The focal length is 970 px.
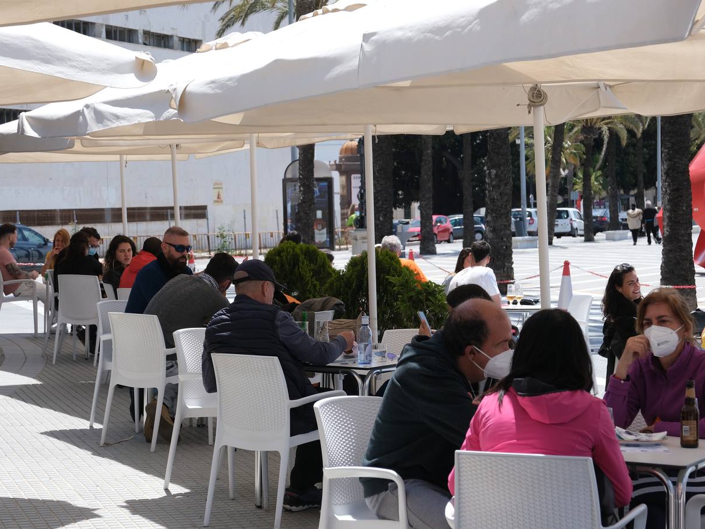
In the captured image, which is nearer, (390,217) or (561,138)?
(390,217)

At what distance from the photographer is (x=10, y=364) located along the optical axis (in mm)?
11989

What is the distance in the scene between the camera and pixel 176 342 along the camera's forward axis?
6634 millimetres

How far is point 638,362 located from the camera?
482 cm

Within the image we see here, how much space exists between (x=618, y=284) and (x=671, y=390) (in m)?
2.71

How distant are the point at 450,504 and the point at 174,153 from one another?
10019 mm

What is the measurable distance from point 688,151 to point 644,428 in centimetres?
1060

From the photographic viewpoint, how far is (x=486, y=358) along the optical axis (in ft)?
13.2

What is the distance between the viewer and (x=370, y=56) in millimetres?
4429

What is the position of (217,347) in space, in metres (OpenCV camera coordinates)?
(-0.82, 0.50, 5.92)

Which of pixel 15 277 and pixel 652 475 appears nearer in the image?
pixel 652 475

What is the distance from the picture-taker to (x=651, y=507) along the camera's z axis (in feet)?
13.8

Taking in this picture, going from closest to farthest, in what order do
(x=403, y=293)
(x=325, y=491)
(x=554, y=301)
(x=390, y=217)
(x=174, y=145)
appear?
1. (x=325, y=491)
2. (x=403, y=293)
3. (x=174, y=145)
4. (x=554, y=301)
5. (x=390, y=217)

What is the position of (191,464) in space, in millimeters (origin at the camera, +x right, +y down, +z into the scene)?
(-1180, 1464, 7130)

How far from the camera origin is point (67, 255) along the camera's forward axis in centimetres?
1219

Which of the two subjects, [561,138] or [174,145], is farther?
[561,138]

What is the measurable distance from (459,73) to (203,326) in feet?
10.1

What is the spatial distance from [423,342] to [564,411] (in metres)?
0.80

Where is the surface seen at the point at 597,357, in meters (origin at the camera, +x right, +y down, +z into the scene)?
(2.99, 1.13, 11.80)

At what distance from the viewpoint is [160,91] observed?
7.52 meters

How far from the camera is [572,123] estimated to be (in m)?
55.4

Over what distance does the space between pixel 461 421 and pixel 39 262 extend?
90.1ft

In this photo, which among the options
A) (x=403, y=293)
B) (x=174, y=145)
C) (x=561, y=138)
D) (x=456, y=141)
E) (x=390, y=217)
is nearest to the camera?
(x=403, y=293)
